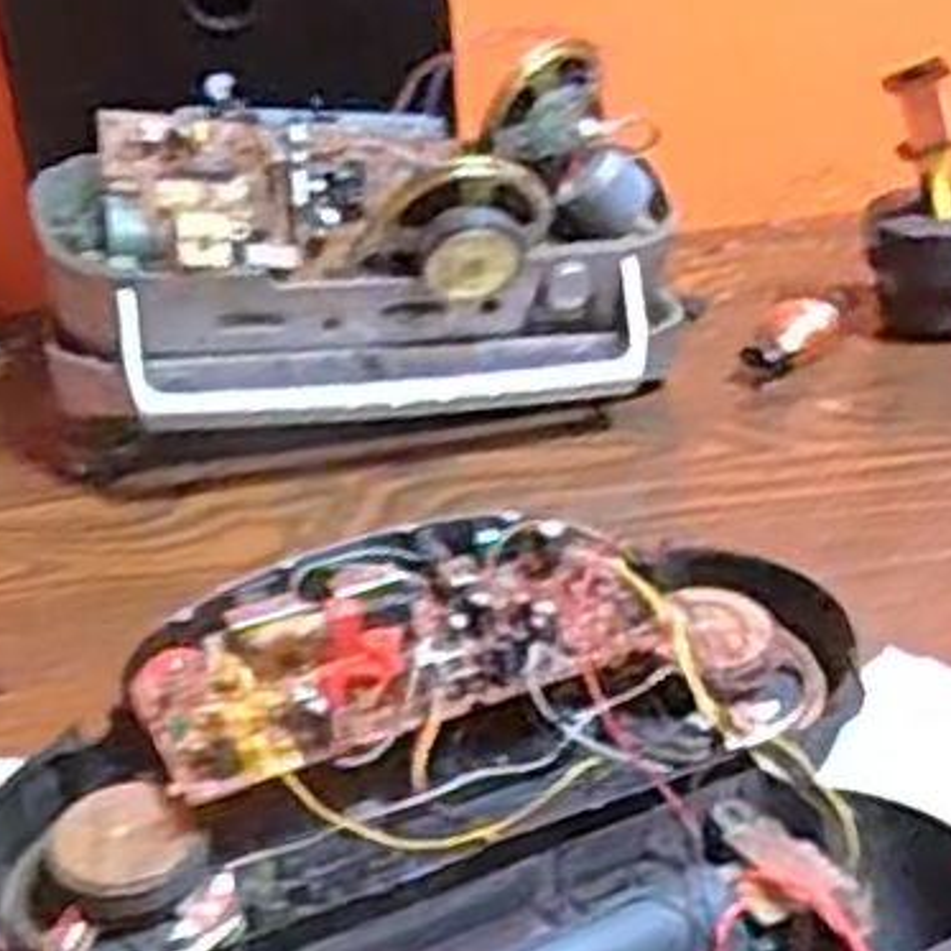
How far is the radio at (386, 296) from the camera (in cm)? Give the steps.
Edges: (42, 346), (672, 226)
Real size ≈ 28.7 cm
Size in pixels = sqrt((672 - 42)^2 + (346 - 226)^2) = 641 px
Focal length ≈ 1590 px
Depth = focal length * real size / size in pixels = 1590 * 28.7 / 641 = 71.2 cm
